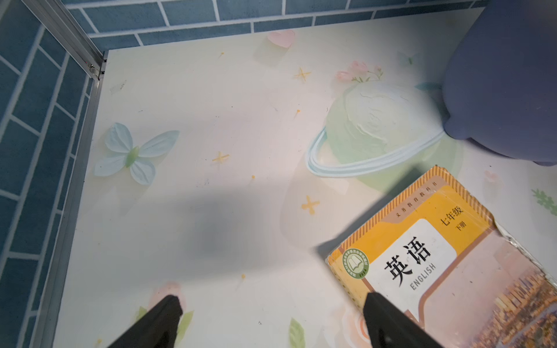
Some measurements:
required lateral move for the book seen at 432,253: Right.
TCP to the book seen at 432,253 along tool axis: 3.9 in.
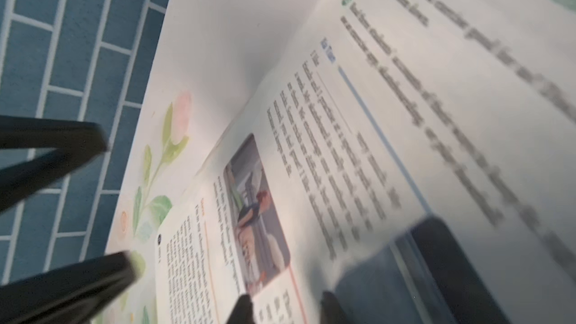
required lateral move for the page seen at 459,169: Right.
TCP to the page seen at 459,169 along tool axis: 0.4 in.
